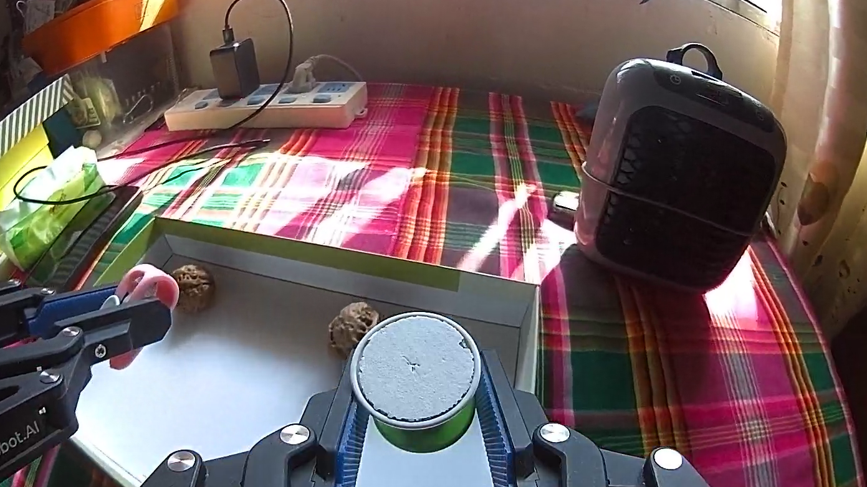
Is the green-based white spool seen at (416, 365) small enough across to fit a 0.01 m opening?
no
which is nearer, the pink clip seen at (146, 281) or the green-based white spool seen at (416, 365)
the green-based white spool
